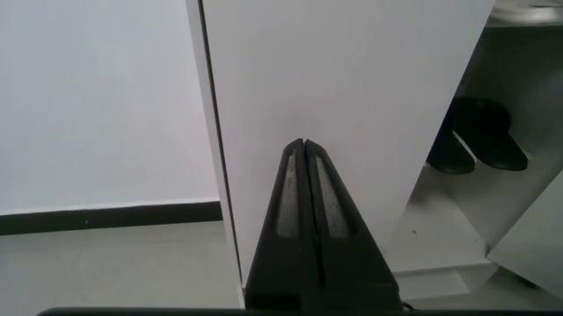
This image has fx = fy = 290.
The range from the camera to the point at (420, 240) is 62 cm.
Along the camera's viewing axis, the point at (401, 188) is 39 cm out.
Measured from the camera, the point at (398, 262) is 58 cm away.
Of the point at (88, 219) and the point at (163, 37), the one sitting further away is the point at (88, 219).
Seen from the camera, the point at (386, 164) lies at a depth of 36 cm.
